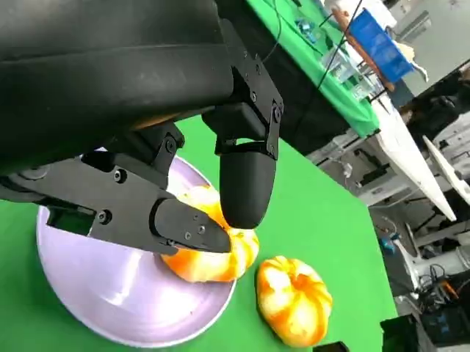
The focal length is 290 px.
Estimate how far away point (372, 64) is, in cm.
88.8
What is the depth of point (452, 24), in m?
1.130
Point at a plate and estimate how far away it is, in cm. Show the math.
Position in the image: (133, 294)
Endpoints: (40, 259), (210, 325)
Span in the image = sqrt((210 - 40)**2 + (325 - 259)**2) = 182 px
Actual span ~ 14.7 cm
Distance = focal length * actual span / span in the image = 290 * 14.7 / 182 = 23.4 cm
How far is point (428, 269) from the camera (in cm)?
227.2
